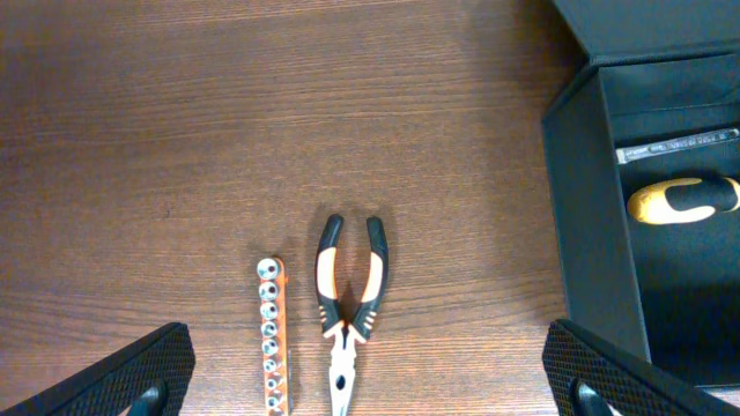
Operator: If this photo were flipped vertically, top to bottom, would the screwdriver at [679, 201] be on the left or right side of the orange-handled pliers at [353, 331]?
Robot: Right.
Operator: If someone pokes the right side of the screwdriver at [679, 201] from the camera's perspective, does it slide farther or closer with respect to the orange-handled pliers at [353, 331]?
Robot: Closer.
